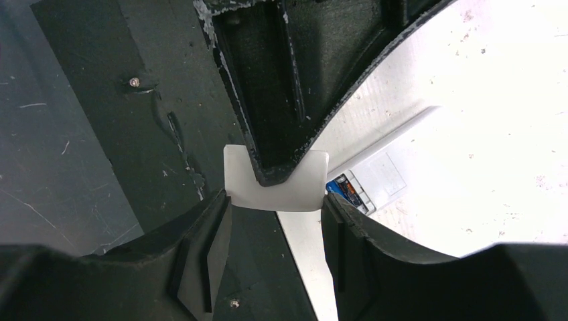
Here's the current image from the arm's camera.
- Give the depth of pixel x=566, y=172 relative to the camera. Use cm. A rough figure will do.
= 28
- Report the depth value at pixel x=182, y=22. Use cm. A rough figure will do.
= 25
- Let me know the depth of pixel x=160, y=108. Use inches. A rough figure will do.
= 10
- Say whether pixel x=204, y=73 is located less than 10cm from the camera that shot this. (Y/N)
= N
